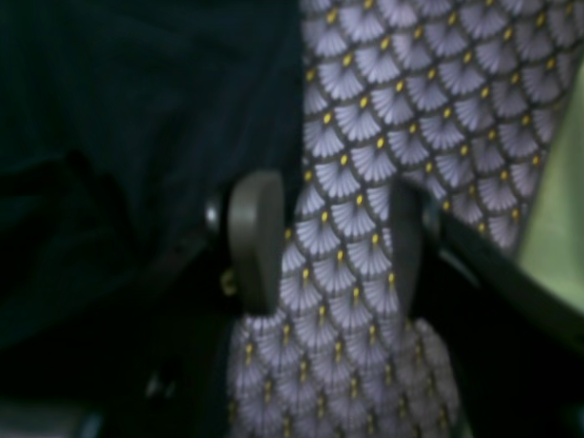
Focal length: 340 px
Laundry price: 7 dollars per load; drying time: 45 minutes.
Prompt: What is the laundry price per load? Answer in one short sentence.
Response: The laundry price is 7 dollars per load.

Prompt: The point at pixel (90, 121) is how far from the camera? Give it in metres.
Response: ~0.208 m

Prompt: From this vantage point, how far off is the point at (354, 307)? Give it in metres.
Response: ~0.233 m

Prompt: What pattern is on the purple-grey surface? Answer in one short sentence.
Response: It has a repeating pattern of pale fan or scallop shapes with small yellowish dots.

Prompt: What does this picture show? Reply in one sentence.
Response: Two dark, blurry gripper fingers are held over a dark cloth and a patterned purple-grey surface, with something pale green at the right edge.

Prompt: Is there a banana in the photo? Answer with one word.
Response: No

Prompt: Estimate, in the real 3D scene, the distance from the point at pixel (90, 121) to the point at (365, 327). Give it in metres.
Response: ~0.211 m

